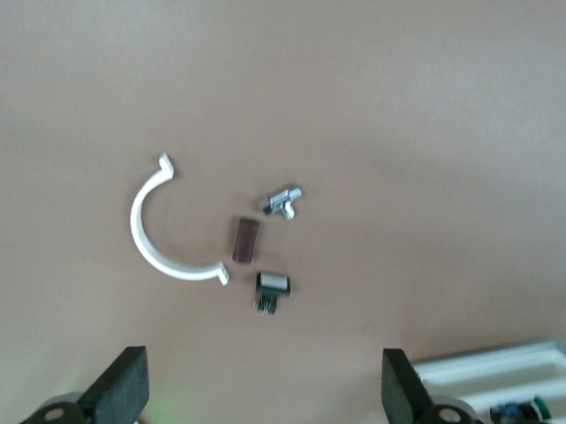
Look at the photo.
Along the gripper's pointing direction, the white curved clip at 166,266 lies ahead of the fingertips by 405 millimeters.
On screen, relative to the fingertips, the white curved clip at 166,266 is higher.
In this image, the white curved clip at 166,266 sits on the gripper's left.
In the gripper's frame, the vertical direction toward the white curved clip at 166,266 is down.
